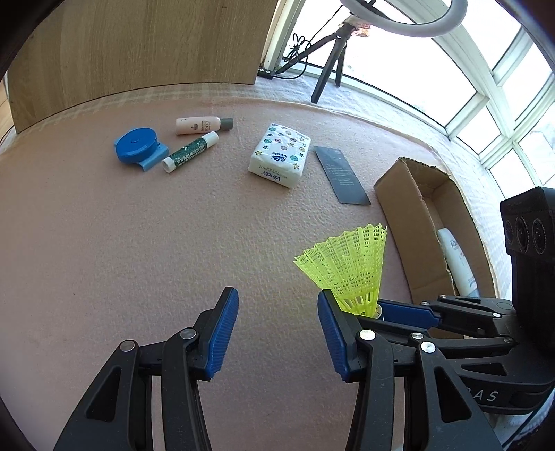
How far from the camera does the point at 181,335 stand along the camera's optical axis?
73mm

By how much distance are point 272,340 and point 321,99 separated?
17.02 inches

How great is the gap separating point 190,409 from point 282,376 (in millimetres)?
125

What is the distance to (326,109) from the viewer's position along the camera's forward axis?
336 millimetres

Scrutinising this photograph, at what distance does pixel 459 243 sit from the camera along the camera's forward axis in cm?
26.6

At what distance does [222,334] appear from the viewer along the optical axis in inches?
3.32

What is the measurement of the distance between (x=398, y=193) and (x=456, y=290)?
18.7 cm

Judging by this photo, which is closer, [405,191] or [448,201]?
[405,191]

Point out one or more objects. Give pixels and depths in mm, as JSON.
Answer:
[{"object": "blue round tape measure", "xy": [137, 147], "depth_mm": 171}, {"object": "white tube", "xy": [458, 257], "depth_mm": 238}, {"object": "pink bottle", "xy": [203, 125], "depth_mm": 215}, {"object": "green stick tube", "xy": [189, 153], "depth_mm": 195}, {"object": "dark card", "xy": [342, 175], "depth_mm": 262}, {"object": "tissue pack", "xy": [281, 154], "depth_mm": 207}]

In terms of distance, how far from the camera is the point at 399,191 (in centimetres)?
22.5

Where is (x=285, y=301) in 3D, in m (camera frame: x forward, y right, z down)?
(0.173, 0.006, 0.054)

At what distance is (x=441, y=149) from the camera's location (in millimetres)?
539

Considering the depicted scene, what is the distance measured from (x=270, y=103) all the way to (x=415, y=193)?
9.96 inches

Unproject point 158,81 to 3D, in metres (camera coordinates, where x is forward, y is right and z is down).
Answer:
(0.251, -0.207, -0.268)

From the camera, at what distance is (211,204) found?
19.2cm

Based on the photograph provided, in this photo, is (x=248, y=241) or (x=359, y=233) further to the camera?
(x=248, y=241)

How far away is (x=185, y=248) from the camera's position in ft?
0.547

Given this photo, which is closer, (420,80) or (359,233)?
(359,233)
